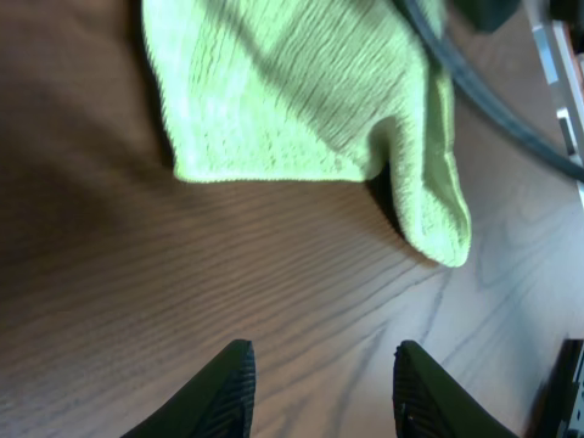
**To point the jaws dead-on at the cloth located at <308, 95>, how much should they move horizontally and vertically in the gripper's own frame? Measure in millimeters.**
left by 6 / up by 40

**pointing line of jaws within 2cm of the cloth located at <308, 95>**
No.

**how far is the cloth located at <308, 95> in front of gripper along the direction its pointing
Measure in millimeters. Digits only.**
140

